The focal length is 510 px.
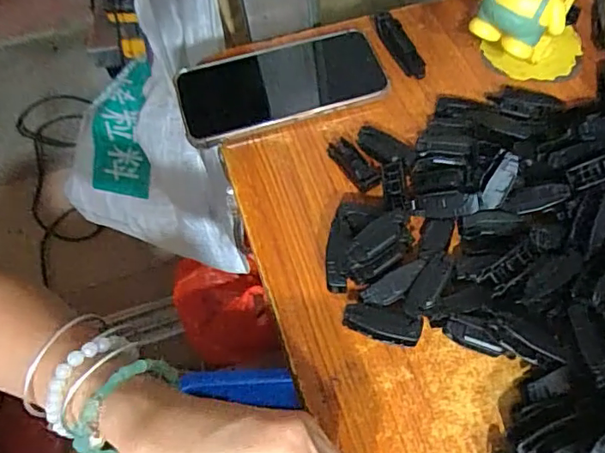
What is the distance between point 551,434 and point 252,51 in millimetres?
368

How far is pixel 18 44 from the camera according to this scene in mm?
1399

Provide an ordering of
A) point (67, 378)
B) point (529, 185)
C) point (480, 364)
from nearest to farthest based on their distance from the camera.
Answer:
point (67, 378)
point (480, 364)
point (529, 185)

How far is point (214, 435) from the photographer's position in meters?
0.23

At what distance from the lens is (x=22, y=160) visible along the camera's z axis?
125.1 centimetres

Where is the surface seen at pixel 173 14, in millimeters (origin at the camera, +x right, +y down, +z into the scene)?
(-158, -268, 662)

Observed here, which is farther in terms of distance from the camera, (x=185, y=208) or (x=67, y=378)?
(x=185, y=208)

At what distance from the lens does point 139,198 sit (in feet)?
2.59

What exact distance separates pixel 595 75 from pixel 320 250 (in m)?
0.29

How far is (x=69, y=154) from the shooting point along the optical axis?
3.904 ft

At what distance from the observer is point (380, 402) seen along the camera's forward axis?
1.001 ft

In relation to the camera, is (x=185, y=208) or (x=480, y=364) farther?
(x=185, y=208)

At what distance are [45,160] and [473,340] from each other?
115.7 centimetres

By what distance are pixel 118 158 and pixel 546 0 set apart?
2.182 ft

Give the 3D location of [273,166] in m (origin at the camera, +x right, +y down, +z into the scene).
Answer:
(-0.021, -0.047, 0.399)

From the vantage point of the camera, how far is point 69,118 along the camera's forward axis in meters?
1.25

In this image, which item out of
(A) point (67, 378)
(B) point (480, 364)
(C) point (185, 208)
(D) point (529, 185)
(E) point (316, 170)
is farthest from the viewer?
(C) point (185, 208)

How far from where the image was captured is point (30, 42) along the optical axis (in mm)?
1408

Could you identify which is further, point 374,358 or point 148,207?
point 148,207

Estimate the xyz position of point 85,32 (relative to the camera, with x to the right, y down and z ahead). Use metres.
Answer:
(-0.556, -0.508, 1.398)

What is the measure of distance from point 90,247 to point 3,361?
0.81m

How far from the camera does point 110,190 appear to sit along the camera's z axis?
2.700 feet
